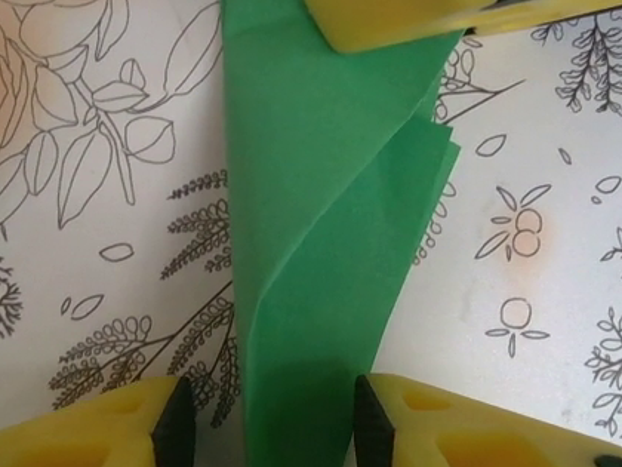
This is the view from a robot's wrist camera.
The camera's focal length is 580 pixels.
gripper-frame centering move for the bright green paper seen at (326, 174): 1 cm to the right, 3 cm up
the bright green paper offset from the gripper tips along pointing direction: 2 cm
